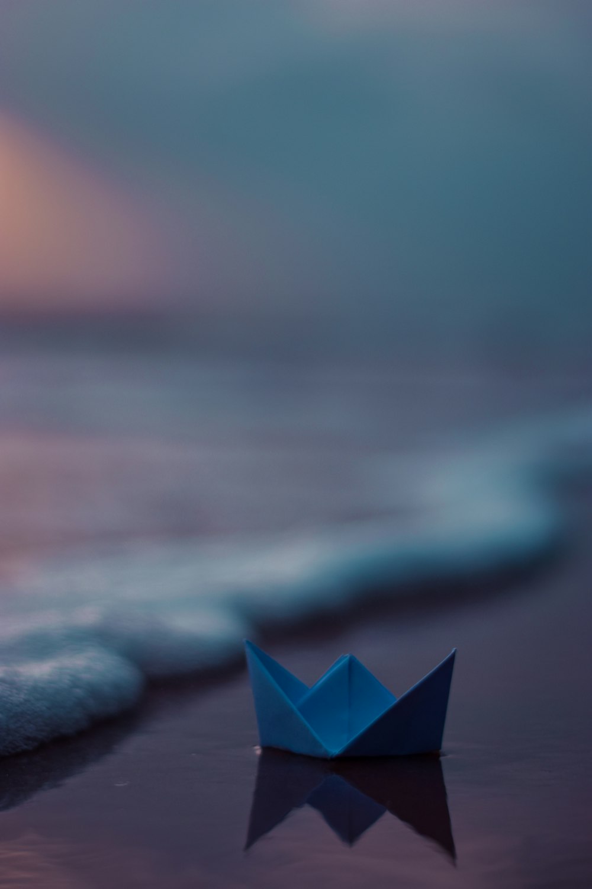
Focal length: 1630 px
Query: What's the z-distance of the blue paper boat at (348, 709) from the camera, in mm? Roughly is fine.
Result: 1071 millimetres
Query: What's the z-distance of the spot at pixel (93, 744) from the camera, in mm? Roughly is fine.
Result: 1124 millimetres
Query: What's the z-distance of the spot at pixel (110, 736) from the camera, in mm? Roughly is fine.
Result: 1142 millimetres
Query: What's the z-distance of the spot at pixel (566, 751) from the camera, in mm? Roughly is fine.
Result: 1073 millimetres
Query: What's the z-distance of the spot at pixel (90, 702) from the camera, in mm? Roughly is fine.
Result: 1190 millimetres
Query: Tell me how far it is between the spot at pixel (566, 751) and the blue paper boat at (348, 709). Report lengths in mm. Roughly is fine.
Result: 147 millimetres
